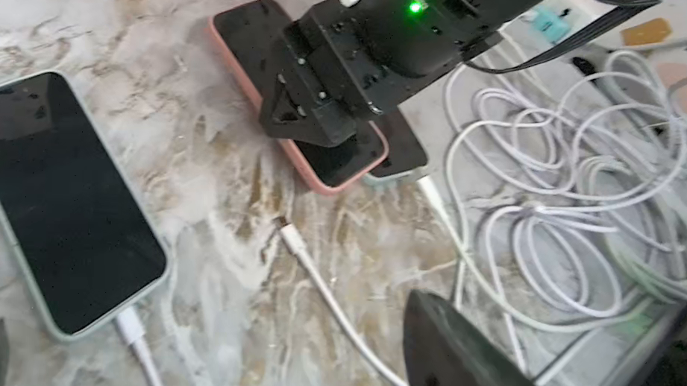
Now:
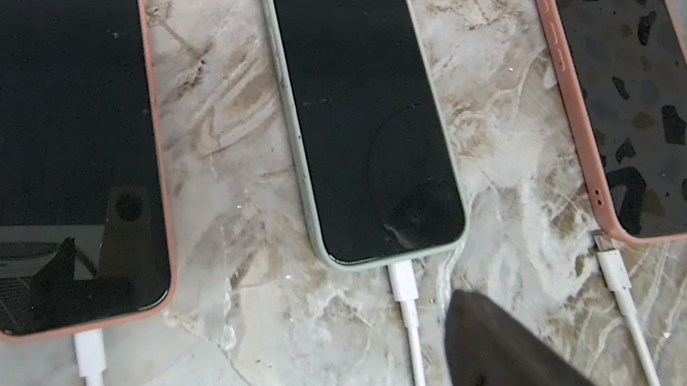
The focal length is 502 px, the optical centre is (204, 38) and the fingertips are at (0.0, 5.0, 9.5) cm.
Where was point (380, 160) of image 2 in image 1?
[90, 239]
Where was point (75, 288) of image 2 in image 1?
out of view
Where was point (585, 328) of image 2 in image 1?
[279, 301]
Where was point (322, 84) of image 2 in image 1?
[29, 198]
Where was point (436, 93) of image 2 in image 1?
[127, 175]
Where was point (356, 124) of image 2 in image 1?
[64, 218]
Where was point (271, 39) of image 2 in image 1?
out of view
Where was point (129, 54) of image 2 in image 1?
out of view
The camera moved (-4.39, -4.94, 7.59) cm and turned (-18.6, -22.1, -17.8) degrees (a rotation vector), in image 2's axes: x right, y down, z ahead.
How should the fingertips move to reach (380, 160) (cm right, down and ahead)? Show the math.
In image 1: (90, 239)
Lens distortion: small
Corrected for the turn = (90, 239) rotated by (18.6, 22.1, 17.8) degrees = (259, 53)
Shift in x = 259 - 380 = -121 px
Pixels from centre = 259 - 204 = 55 px
Depth = (focal length * move right - pixels from centre * move ahead) / shift = (502 * (-4.39) - 55 * 7.59) / (-121) = (-2203.78 - 417.45) / (-121) = -2621.23 / (-121) = 21.7 cm
Right of the camera: about 7.6 cm
Down from the camera: about 4.9 cm
From the fingertips = (right, down, depth) - fingertips = (7.6, 4.9, 21.7) - (0.0, 5.0, 9.5) = (7.6, -0.1, 12.2) cm
Between the fingers? no
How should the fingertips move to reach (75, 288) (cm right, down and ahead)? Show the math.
In image 1: out of view, so can't triangulate
Depth: about 19.1 cm
Right of the camera: about -4.9 cm
Down from the camera: about 8.9 cm
From the fingertips = (right, down, depth) - fingertips = (-4.9, 8.9, 19.1) - (0.0, 5.0, 9.5) = (-4.9, 3.9, 9.6) cm
Between the fingers? no
